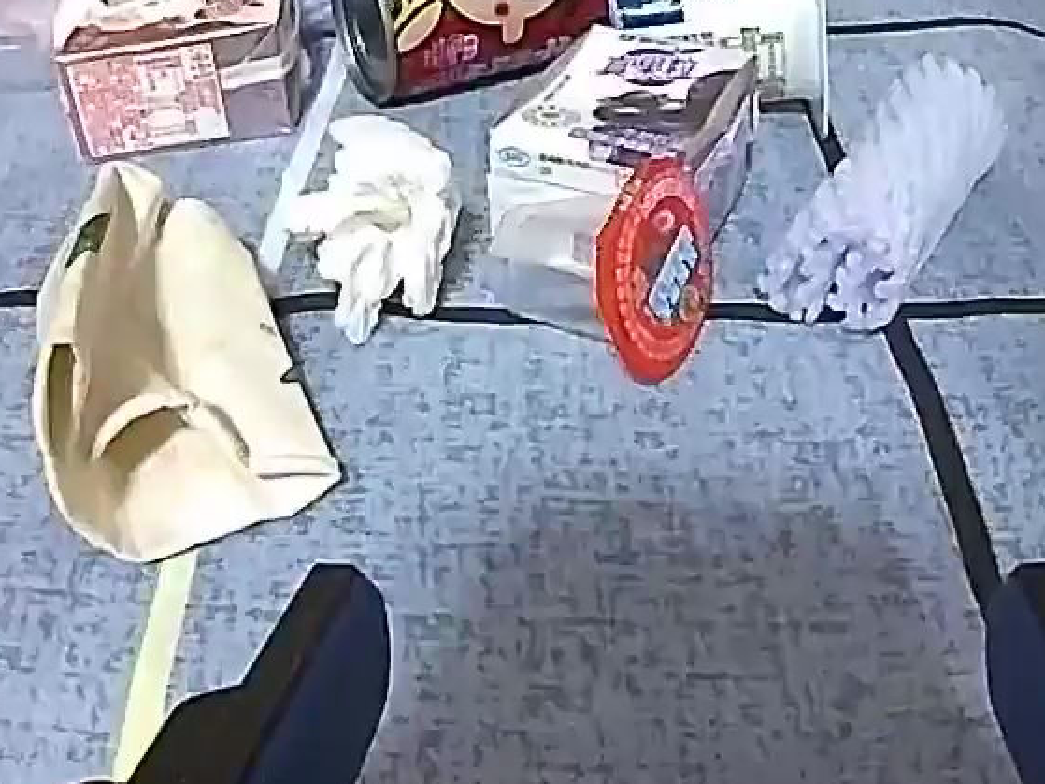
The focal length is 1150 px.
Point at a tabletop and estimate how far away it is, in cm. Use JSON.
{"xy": [632, 582], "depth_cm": 21.0}
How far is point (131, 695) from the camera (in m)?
0.18
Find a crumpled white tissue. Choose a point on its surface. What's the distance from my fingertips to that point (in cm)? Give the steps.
Where the fingertips would meet: at (693, 580), depth ~ 13.1 cm
Crumpled white tissue: at (380, 217), depth ~ 25.6 cm
Ahead = object depth - fingertip depth = 25.6 - 13.1 = 12.5 cm
Right of the fingertips ~ -7.2 cm
Down from the fingertips ~ -4.9 cm
Straight-line distance = sqrt(ahead**2 + right**2 + down**2) = sqrt(12.5**2 + (-7.2)**2 + (-4.9)**2) = 15.2 cm
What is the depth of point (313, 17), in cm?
37.3
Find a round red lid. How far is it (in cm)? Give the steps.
Position in the image: (651, 274)
Edges: (653, 159), (653, 384)
Apparent size = 384 - 159 = 225 px
Physical size ~ 4.9 cm
Depth = focal length * physical size / apparent size = 1150 * 4.9 / 225 = 25.0 cm
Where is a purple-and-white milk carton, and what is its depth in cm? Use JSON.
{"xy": [623, 152], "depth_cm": 26.6}
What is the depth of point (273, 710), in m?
0.09
